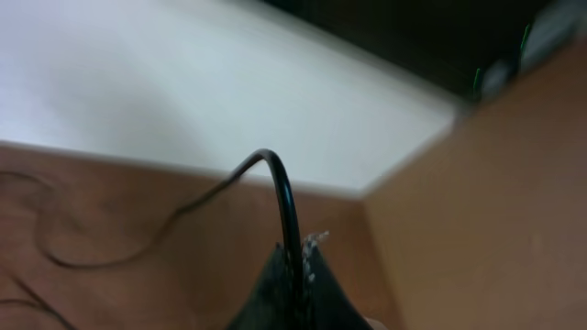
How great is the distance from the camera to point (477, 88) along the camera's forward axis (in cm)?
68.0

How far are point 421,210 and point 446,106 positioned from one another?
281 millimetres

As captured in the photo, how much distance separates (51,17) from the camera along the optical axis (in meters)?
0.365

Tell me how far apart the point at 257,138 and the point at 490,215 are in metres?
0.540

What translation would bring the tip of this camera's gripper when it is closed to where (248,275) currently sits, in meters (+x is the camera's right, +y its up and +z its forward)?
(-0.090, -0.200, 0.530)

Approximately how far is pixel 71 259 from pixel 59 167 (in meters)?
0.179

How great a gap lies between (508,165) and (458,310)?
0.345 m

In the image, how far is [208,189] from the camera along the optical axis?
689 mm

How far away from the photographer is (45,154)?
531mm

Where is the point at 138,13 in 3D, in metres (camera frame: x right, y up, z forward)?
(-0.198, 0.195, 0.382)

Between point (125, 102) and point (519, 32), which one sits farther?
point (519, 32)

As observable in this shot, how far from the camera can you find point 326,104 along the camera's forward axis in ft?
1.901

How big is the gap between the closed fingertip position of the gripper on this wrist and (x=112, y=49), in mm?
446

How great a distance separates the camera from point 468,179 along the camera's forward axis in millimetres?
710

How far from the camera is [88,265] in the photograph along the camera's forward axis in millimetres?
483

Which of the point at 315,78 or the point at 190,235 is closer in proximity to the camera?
the point at 315,78

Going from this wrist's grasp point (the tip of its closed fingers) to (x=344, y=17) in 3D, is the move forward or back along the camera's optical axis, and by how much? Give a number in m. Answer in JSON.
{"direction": "forward", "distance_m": 0.365}

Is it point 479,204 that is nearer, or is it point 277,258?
point 277,258

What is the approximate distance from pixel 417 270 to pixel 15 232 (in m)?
0.838

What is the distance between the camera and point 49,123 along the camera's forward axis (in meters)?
0.479

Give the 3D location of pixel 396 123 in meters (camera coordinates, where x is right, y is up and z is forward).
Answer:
(0.240, 0.092, 0.674)

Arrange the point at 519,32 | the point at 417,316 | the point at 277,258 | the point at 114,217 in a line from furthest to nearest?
the point at 417,316 → the point at 519,32 → the point at 114,217 → the point at 277,258

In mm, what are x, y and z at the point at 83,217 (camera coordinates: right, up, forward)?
(-364, -95, 517)

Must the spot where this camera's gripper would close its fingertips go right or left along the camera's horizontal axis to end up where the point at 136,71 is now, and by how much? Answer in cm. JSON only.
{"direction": "left", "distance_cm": 23.1}

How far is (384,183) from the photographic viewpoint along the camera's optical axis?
0.895 metres

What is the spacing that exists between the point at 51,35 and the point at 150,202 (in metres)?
0.328

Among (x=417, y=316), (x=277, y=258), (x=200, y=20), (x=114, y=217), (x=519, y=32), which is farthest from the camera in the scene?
(x=417, y=316)
